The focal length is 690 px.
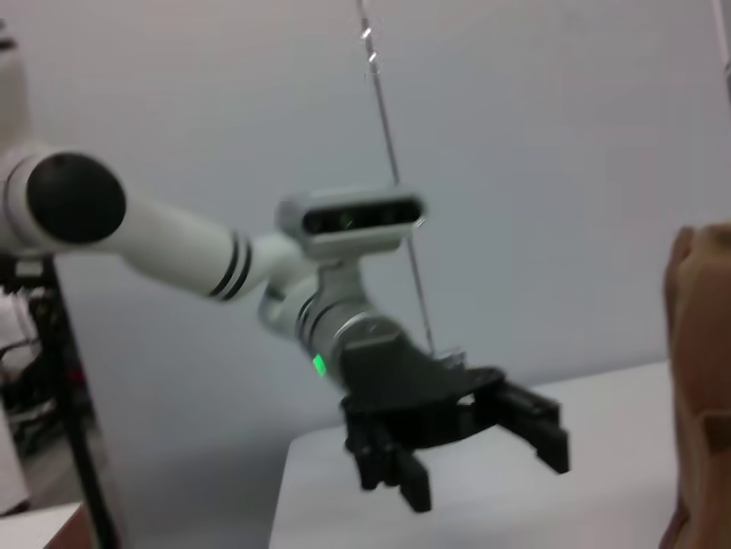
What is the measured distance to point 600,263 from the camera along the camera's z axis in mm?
894

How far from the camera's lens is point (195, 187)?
86.0cm

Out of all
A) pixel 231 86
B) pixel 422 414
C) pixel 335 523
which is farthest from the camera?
pixel 231 86

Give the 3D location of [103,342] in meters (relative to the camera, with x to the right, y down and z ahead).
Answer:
(-0.341, 0.084, 0.880)

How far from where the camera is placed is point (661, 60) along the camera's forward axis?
0.852m

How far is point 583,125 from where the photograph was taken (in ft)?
2.834

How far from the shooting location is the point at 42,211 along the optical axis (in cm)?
43.4

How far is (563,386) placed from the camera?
89.7 centimetres

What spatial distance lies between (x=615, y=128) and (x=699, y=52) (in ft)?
0.439

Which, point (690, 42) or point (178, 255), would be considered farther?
point (690, 42)

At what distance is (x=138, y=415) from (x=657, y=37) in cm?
80.0

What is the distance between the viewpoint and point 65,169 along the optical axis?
440 mm

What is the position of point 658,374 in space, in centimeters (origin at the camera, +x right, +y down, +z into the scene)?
(35.7, 12.3, 87.2)

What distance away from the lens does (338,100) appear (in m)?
0.850

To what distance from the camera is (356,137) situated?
85.9 cm

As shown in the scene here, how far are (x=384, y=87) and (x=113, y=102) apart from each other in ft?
1.073

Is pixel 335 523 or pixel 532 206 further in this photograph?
pixel 532 206

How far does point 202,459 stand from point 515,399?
1.873 ft

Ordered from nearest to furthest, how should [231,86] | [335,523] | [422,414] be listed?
[422,414], [335,523], [231,86]

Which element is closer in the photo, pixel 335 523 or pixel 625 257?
pixel 335 523

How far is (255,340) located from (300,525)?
0.935ft

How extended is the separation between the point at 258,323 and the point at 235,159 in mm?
207

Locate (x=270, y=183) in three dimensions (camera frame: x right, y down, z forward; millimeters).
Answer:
(-129, -116, 864)
